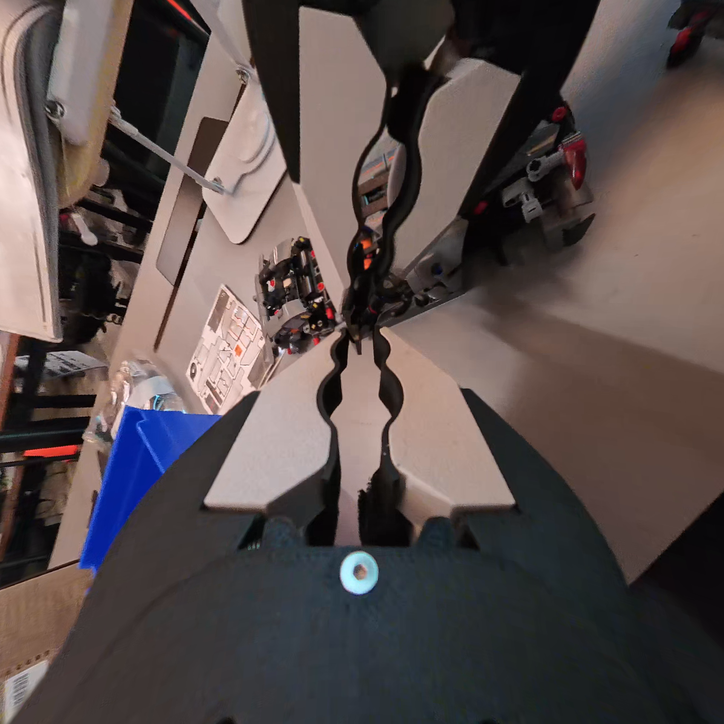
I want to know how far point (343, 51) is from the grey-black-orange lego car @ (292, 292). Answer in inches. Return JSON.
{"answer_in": 8.0}
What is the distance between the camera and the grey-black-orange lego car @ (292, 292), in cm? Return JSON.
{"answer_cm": 27.5}
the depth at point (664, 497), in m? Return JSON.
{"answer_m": 0.152}
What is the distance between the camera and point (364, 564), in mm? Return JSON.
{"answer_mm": 51}
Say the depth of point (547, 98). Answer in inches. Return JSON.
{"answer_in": 3.6}
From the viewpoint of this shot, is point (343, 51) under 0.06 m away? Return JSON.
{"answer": false}
